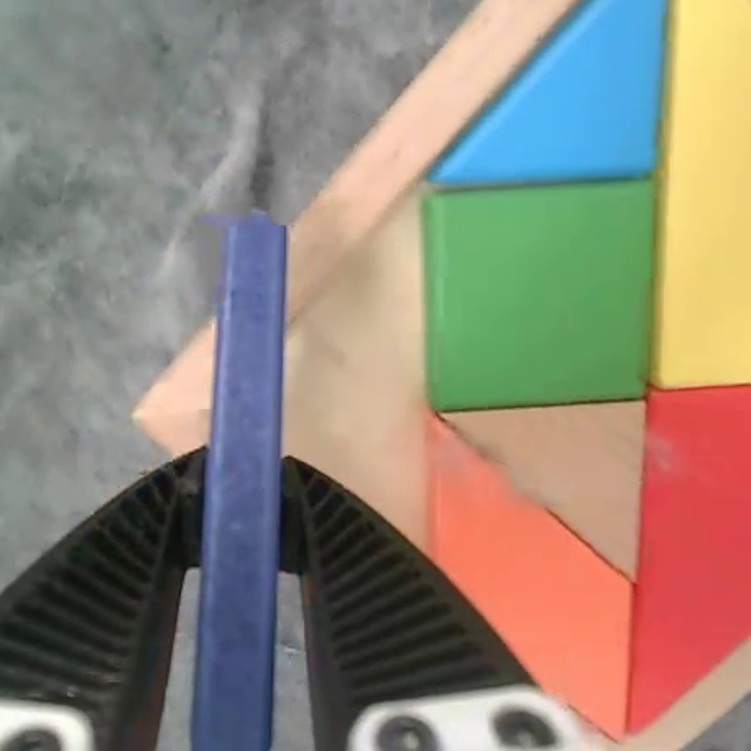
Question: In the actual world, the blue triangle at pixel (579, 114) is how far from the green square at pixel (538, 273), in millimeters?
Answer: 26

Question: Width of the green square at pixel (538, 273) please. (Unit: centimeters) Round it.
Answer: 4

